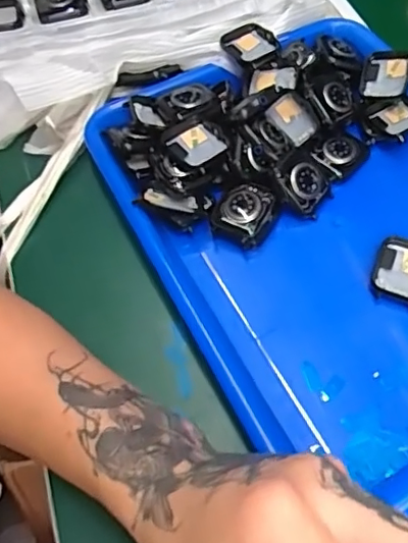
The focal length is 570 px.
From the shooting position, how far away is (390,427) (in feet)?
1.057

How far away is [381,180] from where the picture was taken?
401 millimetres

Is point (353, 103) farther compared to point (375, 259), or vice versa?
point (353, 103)

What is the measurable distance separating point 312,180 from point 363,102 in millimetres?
91

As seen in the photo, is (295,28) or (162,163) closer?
(162,163)

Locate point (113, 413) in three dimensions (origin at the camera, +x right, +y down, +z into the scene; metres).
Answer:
(-0.040, 0.064, 0.273)

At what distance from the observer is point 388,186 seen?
1.307 ft

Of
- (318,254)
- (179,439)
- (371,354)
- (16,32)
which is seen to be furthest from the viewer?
(16,32)

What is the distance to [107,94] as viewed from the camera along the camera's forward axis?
1.446 feet

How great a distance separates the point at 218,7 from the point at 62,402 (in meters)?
0.324

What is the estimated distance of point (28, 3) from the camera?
1.481ft

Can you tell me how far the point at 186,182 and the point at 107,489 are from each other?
20.5 centimetres

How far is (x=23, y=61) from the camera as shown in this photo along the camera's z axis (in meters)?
0.428

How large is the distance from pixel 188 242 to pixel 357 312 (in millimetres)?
123

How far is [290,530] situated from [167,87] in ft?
1.115

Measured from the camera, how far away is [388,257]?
367 millimetres

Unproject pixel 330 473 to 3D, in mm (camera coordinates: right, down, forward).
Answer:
(46, 72, 209)

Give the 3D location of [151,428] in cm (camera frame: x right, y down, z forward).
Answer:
(-2.3, 7.0, 27.1)

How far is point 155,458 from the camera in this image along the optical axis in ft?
0.839

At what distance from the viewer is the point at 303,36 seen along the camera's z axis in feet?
1.474

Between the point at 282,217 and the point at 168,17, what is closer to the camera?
the point at 282,217

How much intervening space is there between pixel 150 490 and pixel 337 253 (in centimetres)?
20.1

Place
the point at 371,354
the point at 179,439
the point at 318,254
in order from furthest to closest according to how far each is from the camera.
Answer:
the point at 318,254, the point at 371,354, the point at 179,439
